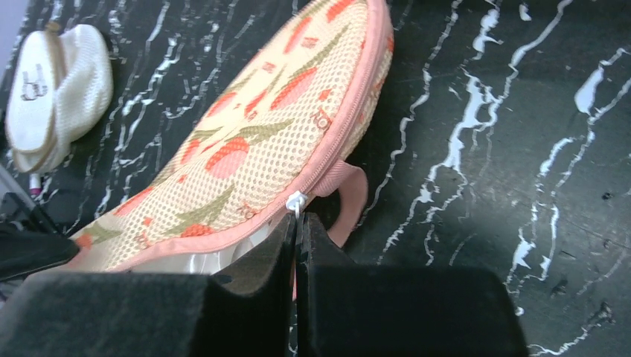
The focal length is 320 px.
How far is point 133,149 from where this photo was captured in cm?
36.3

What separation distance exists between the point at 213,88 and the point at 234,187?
0.653 ft

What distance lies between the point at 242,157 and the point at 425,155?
0.421 ft

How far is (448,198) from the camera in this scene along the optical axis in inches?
8.32

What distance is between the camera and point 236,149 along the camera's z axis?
0.161 m

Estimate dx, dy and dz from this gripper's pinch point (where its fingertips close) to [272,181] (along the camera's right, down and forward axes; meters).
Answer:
(-0.011, -0.017, -0.005)

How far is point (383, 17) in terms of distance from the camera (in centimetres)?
15.6

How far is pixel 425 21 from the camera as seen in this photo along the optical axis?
23.1cm

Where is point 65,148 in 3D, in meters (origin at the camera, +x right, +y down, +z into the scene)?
(-0.307, -0.041, 0.392)

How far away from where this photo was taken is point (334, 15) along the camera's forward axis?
0.171 metres

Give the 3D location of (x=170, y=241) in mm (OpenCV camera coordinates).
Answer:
(-75, 31, 166)

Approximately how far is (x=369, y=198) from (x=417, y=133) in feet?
0.188

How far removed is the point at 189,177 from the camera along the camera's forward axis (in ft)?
0.568

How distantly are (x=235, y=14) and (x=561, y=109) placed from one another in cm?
28.6

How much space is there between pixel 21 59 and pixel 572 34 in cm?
59.7

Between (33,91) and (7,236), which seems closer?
(7,236)

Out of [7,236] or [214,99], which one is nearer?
[7,236]

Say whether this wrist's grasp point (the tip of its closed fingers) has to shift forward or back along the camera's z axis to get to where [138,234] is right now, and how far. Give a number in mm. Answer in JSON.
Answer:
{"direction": "forward", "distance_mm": 25}

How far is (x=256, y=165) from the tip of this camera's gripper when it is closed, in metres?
0.032

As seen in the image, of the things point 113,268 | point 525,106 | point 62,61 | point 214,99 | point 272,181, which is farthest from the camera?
point 62,61

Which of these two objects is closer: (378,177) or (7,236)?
(7,236)

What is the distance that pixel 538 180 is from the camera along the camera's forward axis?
0.190 m

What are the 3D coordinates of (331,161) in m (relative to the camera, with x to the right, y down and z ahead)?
(0.007, -0.009, 0.141)

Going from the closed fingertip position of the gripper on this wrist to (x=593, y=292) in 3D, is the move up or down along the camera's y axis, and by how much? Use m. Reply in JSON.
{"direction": "down", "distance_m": 0.043}

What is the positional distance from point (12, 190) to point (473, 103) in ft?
2.081

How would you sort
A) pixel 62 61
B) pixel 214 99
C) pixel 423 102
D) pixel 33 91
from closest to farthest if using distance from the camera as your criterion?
pixel 423 102, pixel 214 99, pixel 62 61, pixel 33 91

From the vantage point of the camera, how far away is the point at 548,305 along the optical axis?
18.1cm
